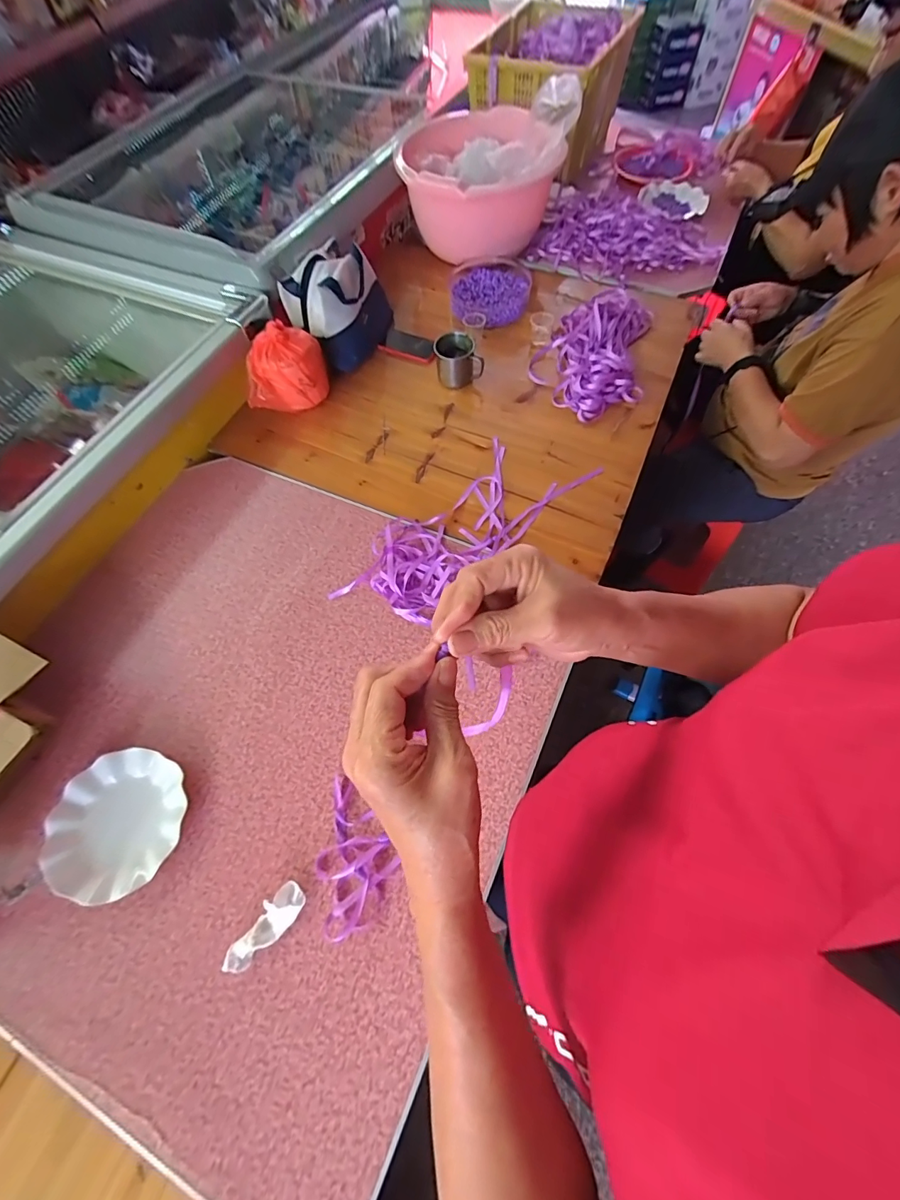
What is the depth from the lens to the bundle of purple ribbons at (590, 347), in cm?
97.2
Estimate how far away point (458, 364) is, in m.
0.919
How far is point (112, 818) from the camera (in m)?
0.595
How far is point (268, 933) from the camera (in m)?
0.540
